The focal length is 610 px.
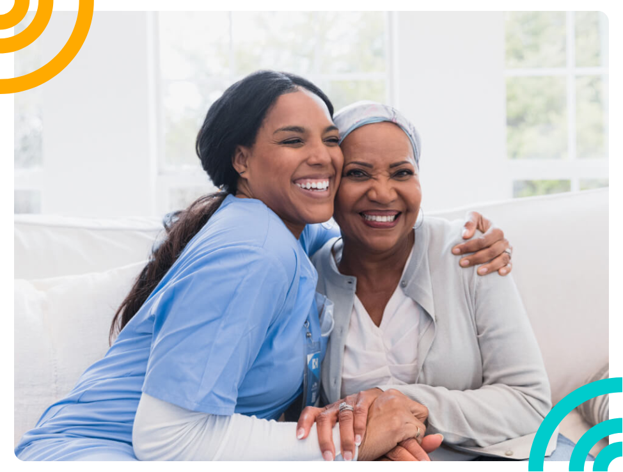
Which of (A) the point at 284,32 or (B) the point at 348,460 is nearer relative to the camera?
(B) the point at 348,460

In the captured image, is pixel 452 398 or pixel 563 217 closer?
pixel 452 398

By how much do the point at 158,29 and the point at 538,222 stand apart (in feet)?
7.94

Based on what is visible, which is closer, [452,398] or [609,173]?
[452,398]

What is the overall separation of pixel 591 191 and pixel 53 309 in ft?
5.48

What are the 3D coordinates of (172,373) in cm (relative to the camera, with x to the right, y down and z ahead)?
(-24, 24, 106)

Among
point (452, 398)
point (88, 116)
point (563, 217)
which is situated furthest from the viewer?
point (88, 116)

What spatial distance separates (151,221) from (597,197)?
1439mm

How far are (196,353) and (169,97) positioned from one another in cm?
261

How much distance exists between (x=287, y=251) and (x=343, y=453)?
41cm

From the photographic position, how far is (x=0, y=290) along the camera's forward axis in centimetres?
93

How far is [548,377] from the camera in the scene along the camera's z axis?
1769mm

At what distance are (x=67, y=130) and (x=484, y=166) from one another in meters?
2.22

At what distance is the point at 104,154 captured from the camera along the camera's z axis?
127 inches

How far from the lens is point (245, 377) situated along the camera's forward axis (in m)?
1.26

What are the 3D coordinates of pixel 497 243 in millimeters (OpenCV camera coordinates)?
(488, 19, 1594)

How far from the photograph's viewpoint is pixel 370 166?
1521 mm

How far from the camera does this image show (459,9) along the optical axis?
3.15m

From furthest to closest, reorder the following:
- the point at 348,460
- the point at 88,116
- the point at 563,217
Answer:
1. the point at 88,116
2. the point at 563,217
3. the point at 348,460

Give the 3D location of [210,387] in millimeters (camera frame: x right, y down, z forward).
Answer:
(-178, 268, 1068)

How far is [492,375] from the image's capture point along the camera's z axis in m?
1.49

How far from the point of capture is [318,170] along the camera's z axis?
1427 millimetres

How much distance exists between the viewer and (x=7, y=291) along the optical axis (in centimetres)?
94
